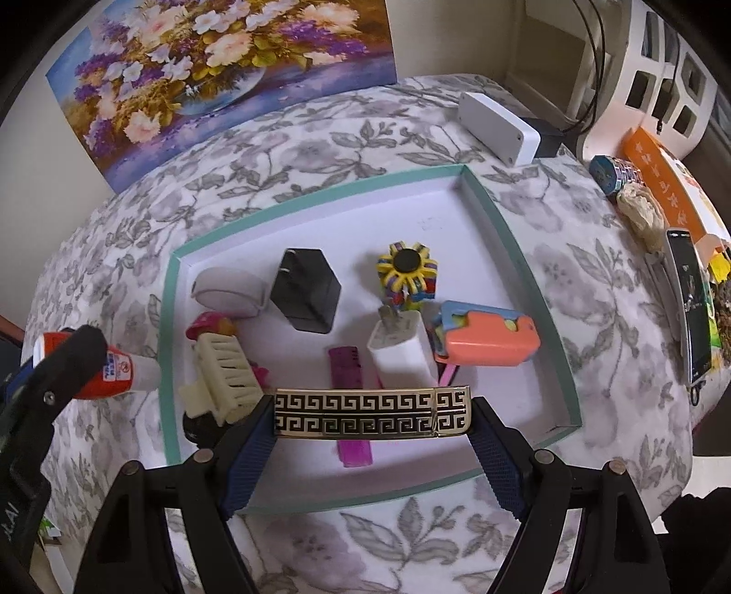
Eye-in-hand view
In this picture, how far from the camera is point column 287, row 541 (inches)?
6.1 in
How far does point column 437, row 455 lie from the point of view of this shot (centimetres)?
16.8 cm
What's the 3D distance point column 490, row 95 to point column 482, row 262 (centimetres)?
35.4 cm
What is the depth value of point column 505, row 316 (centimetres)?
16.8 cm
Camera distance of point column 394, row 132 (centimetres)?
28.3 cm
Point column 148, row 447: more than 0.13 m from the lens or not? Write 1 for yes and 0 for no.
1
